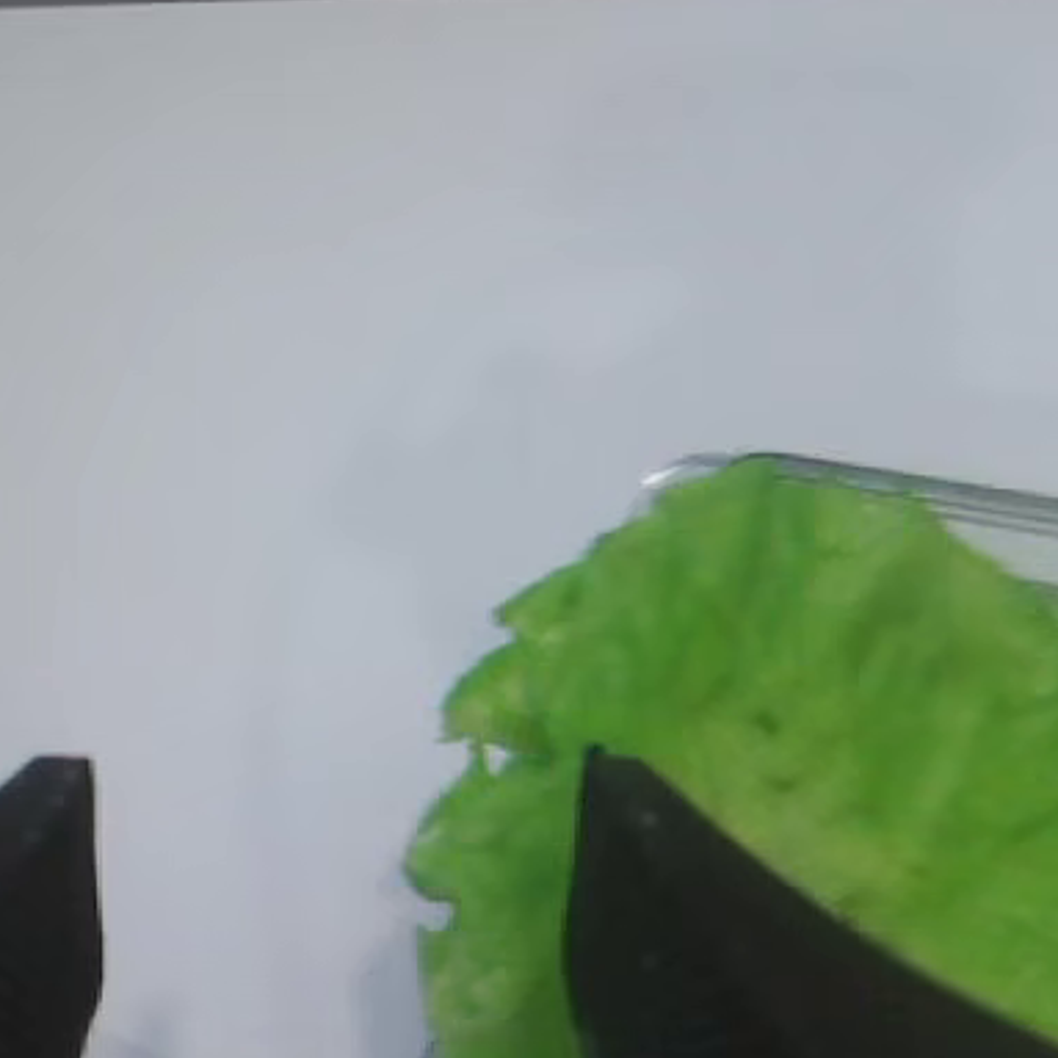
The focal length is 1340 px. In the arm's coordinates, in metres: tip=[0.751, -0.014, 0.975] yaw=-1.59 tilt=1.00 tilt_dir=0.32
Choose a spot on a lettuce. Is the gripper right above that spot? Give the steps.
Lettuce: pixel (824, 788)
Going straight down, the gripper lands at: (471, 1029)
Gap right in the picture ~ 0.036 m
Gap up in the picture ~ 0.036 m
Picture right, in the arm's axes = (cos(yaw), sin(yaw)) = (cos(-1.59), sin(-1.59)) = (-0.019, -1.000)
Picture up, in the arm's axes = (-sin(yaw), cos(yaw)) = (1.000, -0.019)
Move = gap right * picture right + gap up * picture up = 0.036 * (-0.019, -1.000) + 0.036 * (1.000, -0.019) = (0.035, -0.037) m
Goal = tip + move = (0.751, -0.014) + (0.035, -0.037) = (0.786, -0.051) m
Length of the move = sqrt(0.035**2 + (-0.037)**2) = 0.051 m
Lined up (within 0.02 m)? 0.051 >= 0.02, so no
